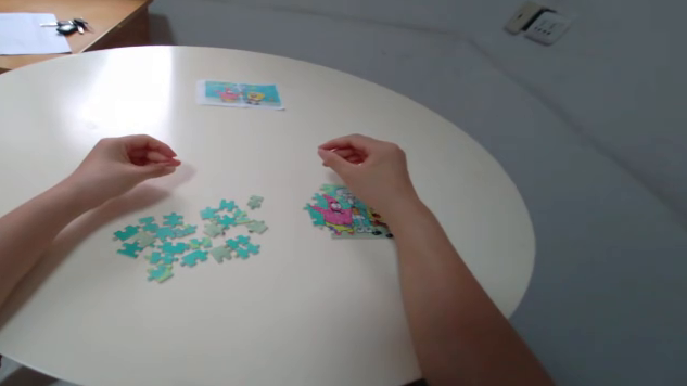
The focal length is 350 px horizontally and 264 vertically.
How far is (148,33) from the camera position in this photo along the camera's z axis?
3.336ft

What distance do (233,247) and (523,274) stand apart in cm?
30.5

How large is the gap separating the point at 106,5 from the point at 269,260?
1085 millimetres

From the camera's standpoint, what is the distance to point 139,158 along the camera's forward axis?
12.28 inches

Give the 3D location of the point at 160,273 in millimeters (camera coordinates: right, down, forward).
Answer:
(-154, 94, 271)

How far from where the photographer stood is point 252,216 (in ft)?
1.185

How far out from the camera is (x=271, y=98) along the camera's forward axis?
57.8 cm

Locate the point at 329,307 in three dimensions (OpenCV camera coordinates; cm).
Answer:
(-1.4, 12.8, 30.8)

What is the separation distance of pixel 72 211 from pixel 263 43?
117.8 centimetres

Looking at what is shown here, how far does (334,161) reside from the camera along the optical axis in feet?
1.185

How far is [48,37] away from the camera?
0.567 meters

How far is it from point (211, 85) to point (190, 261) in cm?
42.9

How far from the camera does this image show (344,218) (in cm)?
40.7

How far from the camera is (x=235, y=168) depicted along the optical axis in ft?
1.332

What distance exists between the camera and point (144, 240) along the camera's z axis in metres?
0.288

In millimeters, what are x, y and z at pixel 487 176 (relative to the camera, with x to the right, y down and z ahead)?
(185, -32, 562)

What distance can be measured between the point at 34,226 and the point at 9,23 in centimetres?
78.7

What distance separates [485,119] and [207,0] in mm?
1013

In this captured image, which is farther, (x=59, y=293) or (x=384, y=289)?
(x=384, y=289)

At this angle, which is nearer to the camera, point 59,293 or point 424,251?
point 59,293
